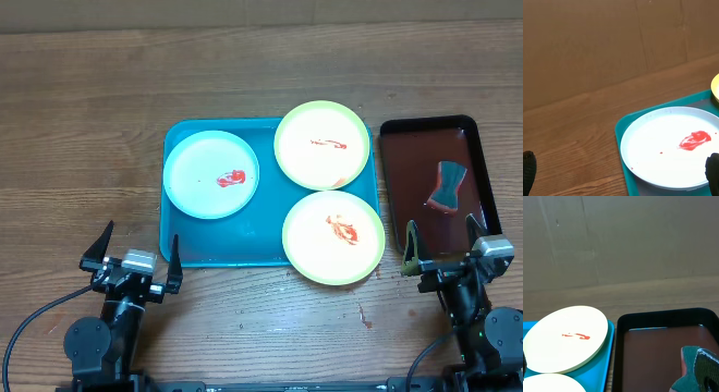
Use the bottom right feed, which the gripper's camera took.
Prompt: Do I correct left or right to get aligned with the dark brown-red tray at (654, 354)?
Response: right

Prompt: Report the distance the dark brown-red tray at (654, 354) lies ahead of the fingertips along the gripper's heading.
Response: roughly 7 inches

